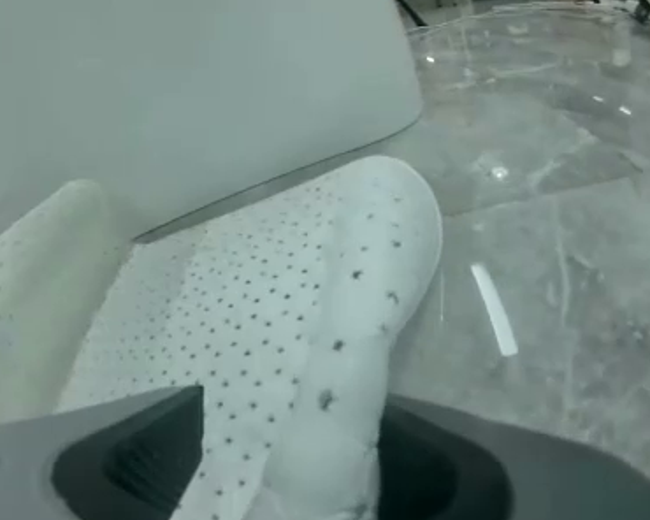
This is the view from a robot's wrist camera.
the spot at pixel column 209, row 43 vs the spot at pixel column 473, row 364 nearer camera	the spot at pixel column 473, row 364
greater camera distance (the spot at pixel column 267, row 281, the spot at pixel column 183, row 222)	the spot at pixel column 183, row 222
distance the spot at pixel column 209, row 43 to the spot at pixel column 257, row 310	25.1cm
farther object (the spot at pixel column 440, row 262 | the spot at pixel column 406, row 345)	the spot at pixel column 440, row 262
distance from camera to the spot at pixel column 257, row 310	14.2cm
